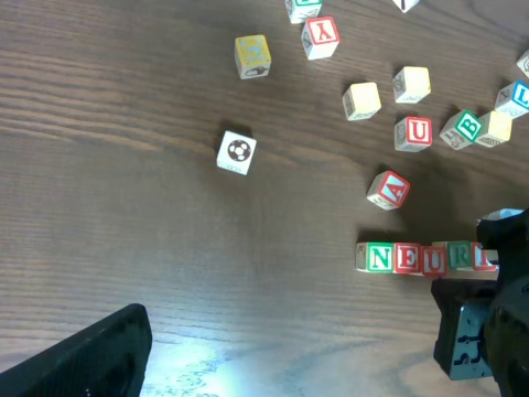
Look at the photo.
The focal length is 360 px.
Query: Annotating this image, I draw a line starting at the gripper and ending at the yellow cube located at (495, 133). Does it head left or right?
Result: right
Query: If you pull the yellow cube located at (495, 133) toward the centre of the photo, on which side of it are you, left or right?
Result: left
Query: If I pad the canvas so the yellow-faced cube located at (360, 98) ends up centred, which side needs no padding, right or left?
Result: left
